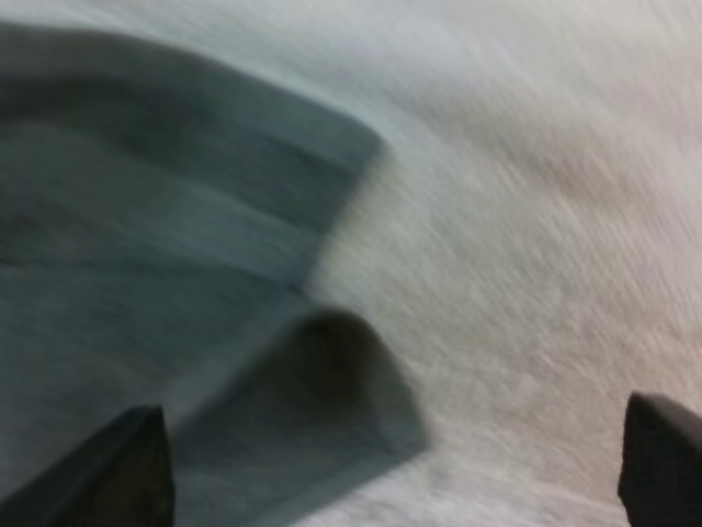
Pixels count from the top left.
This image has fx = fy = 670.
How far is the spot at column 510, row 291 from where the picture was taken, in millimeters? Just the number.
247
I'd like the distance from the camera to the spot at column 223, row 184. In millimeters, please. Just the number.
253
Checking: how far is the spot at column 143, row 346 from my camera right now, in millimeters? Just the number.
251
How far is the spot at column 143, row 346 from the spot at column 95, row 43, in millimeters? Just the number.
117
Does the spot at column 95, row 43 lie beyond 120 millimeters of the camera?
yep
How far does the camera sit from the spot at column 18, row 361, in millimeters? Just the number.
252
